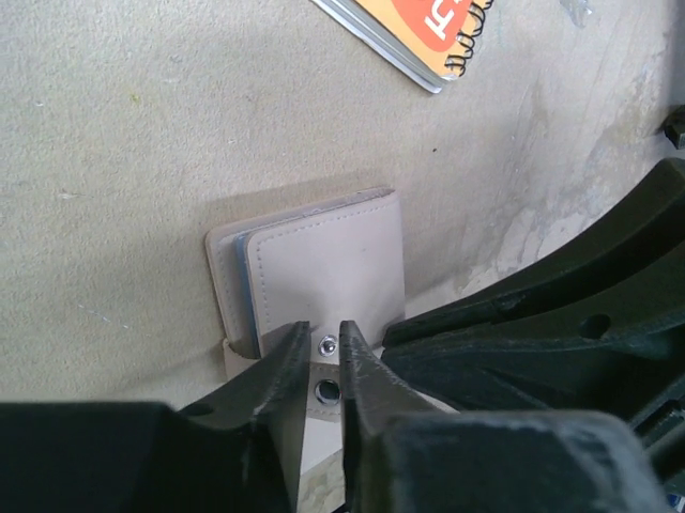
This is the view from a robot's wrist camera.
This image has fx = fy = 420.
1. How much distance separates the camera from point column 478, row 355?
Around 5.7in.
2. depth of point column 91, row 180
4.7in, roughly.
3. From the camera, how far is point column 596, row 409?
Somewhere near 5.5in.
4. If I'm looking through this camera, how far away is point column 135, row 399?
About 5.6in from the camera.
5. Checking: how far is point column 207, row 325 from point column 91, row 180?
It comes to 2.4in.
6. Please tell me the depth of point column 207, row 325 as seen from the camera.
It's 5.9in away.
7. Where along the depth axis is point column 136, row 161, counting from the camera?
Approximately 4.9in.
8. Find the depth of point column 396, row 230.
6.7in.
